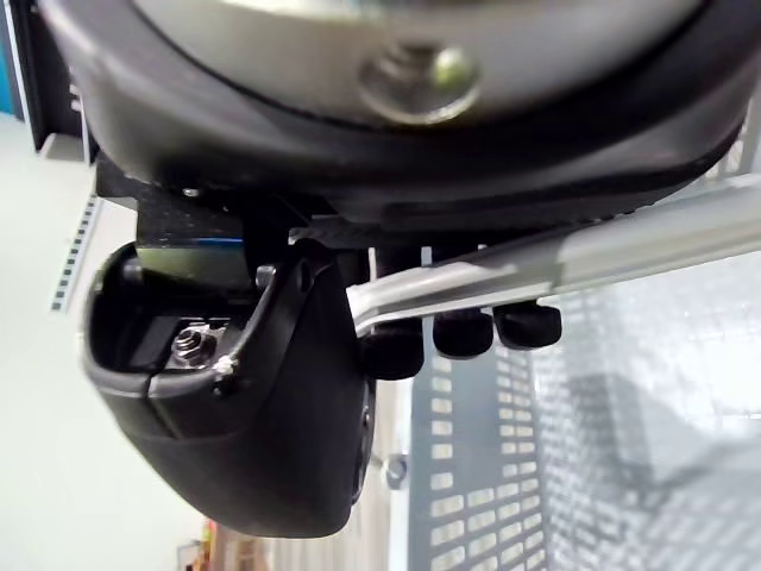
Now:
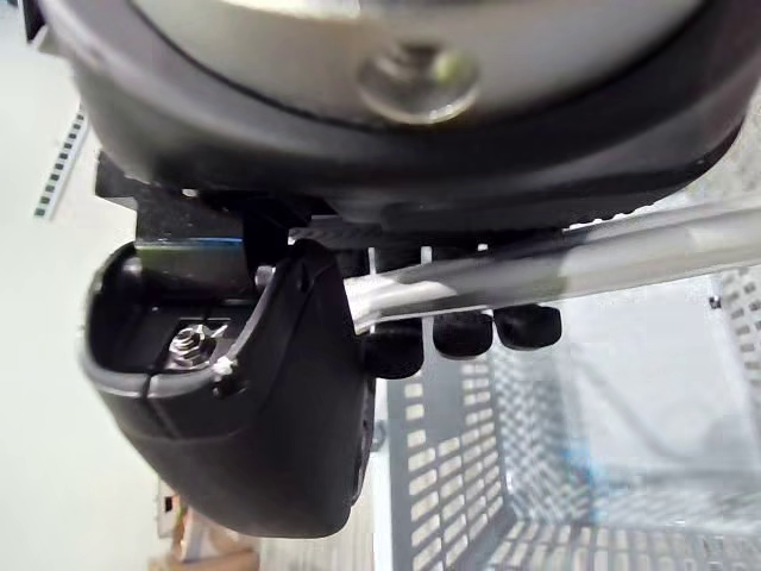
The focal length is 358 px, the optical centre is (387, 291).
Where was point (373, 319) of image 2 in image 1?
moved
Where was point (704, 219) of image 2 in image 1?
moved
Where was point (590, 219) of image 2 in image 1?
on the gripper
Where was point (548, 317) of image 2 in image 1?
on the gripper
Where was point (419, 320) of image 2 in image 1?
on the gripper
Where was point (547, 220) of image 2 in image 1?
on the gripper
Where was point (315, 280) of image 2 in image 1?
on the gripper
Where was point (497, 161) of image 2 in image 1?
on the gripper
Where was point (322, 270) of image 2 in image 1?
on the gripper
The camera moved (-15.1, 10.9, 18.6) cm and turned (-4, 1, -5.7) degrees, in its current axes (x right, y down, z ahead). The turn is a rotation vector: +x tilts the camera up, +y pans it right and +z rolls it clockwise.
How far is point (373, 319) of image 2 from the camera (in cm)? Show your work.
In image 1: it moved, so can't triangulate
Depth by eye ≈ 10.2 cm
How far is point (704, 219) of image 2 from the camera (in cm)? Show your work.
In image 1: it moved, so can't triangulate
Depth by eye ≈ 7.3 cm
